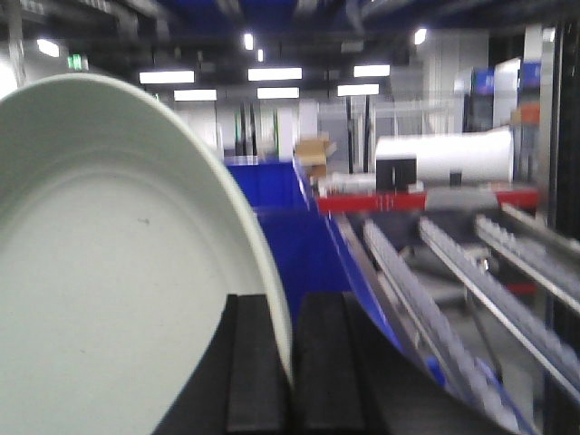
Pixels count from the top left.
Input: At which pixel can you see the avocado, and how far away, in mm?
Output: no avocado visible
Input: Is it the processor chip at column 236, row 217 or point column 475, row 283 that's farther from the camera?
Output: can't see any processor chip
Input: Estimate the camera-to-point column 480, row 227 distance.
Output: 1195 millimeters
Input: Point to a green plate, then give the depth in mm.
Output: column 119, row 263, 182 millimeters
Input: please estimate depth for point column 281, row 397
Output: 79 millimeters
